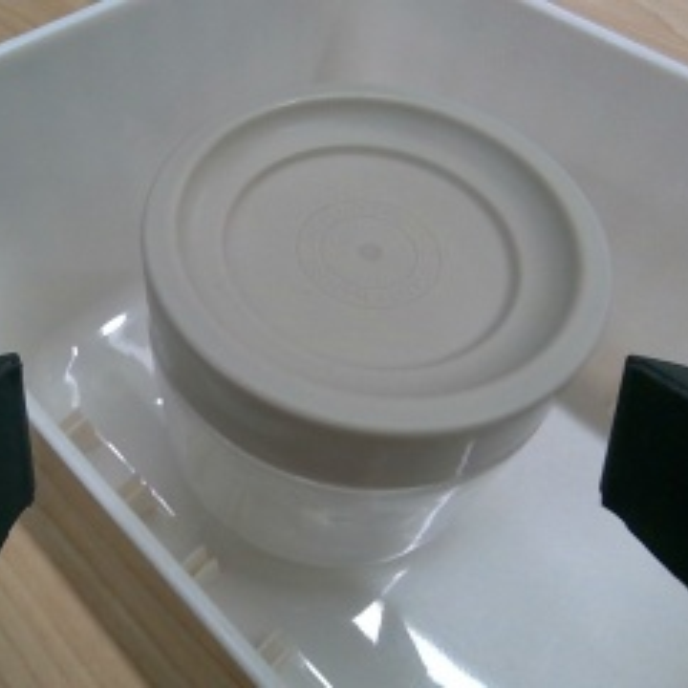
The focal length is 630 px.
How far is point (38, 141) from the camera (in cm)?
14.9
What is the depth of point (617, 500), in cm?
8.8
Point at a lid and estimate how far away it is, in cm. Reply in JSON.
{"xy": [376, 247], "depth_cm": 11.0}
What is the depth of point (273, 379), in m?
0.089
